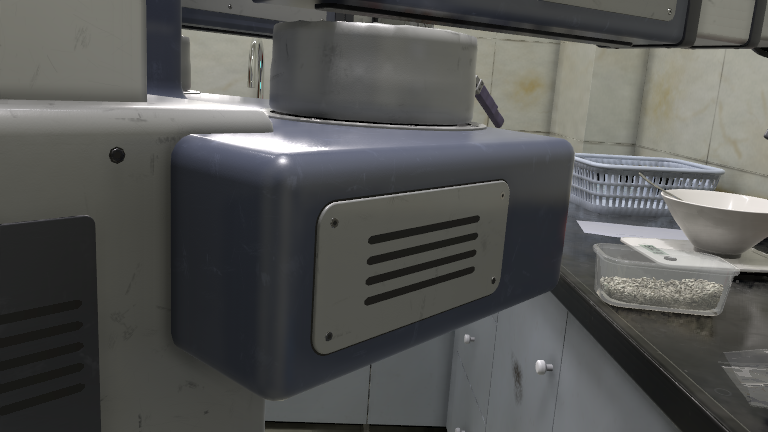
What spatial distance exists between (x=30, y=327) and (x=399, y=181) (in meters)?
0.138

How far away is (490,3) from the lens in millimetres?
393

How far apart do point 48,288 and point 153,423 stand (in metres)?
0.076

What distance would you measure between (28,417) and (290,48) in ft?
0.754

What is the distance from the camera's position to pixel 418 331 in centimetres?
27.4

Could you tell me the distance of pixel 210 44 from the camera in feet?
6.914

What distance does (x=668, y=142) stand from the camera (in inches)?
67.64

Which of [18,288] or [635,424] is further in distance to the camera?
[635,424]

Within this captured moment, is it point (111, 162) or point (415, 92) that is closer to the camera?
point (111, 162)

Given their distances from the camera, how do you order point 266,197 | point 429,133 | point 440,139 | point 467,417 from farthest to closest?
point 467,417
point 429,133
point 440,139
point 266,197

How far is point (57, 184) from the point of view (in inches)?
8.46

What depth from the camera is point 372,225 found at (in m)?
0.237

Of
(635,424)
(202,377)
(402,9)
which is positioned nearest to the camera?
(202,377)

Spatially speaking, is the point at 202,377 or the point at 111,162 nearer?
the point at 111,162

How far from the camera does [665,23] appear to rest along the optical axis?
0.476 metres

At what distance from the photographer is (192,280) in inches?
9.57

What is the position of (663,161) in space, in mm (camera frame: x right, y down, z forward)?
(690, -135, 1580)

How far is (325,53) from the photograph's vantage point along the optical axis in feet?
1.150

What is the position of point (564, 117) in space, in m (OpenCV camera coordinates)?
(0.587, -0.320, 2.081)

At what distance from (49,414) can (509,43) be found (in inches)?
82.92

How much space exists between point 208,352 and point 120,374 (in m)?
0.036

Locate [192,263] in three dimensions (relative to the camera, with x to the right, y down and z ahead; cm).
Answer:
(-7.2, 1.8, 24.2)

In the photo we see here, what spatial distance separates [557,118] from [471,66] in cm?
186.1
